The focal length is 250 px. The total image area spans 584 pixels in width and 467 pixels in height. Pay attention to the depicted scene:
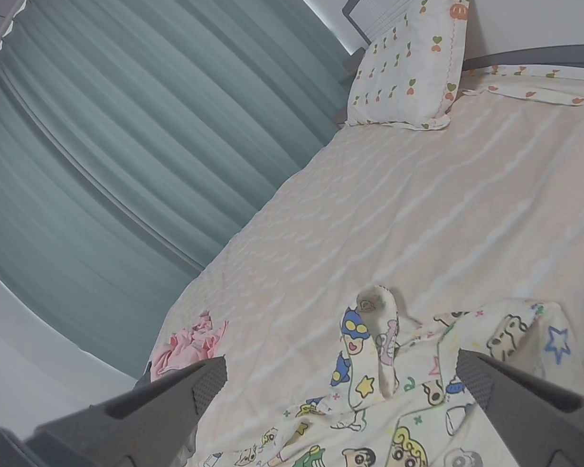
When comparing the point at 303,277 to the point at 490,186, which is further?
the point at 303,277

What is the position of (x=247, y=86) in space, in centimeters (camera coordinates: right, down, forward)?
(-28.5, -85.0, 132.0)

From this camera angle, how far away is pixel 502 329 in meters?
0.139

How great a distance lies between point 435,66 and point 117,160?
1.726m

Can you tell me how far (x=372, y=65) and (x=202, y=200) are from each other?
48.58 inches

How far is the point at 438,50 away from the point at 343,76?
1072mm

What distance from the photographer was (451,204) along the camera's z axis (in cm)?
30.3

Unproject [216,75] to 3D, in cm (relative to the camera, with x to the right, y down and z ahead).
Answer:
(-46.3, -90.6, 127.5)

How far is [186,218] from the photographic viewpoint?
1.591 m

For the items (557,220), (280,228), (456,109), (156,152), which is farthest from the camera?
(156,152)

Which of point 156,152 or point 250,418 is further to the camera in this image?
point 156,152

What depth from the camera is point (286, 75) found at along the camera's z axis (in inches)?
52.02

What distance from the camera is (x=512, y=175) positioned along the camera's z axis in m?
0.244

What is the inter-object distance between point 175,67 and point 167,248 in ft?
3.760

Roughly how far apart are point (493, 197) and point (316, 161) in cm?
87.8

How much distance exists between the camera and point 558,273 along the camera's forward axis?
0.455 ft

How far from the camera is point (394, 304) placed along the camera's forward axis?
26.0 centimetres

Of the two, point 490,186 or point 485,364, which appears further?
point 490,186

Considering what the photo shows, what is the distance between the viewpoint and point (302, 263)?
53.6cm

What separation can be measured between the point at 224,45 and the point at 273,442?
168.9 cm

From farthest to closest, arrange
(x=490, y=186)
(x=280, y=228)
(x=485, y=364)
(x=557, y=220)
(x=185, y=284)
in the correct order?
(x=185, y=284) → (x=280, y=228) → (x=490, y=186) → (x=557, y=220) → (x=485, y=364)

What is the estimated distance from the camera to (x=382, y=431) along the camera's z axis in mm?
178

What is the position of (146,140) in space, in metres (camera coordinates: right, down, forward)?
(-0.908, -0.560, 1.371)
